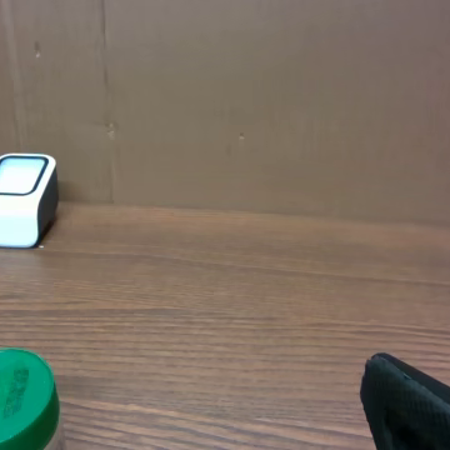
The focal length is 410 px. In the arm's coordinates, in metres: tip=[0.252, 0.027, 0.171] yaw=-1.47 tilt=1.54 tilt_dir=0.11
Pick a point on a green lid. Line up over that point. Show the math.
Green lid: at (14, 414)
Going straight down, the gripper lands: below the image
Error right in the image ≈ -0.076 m
Error up in the image ≈ 0.065 m
Image right, in the arm's axes = (cos(yaw), sin(yaw)) = (cos(-1.47), sin(-1.47)) = (0.101, -0.995)
Image up, in the arm's axes = (-sin(yaw), cos(yaw)) = (0.995, 0.101)
Move = error right × image right + error up × image up = -0.076 × (0.101, -0.995) + 0.065 × (0.995, 0.101) = (0.057, 0.082) m
Goal = tip + move = (0.252, 0.027) + (0.057, 0.082) = (0.309, 0.109) m
Length of the move = √(0.057² + 0.082²) = 0.100 m
Lined up already (within 0.02 m)? 0.100 ≥ 0.02, so no
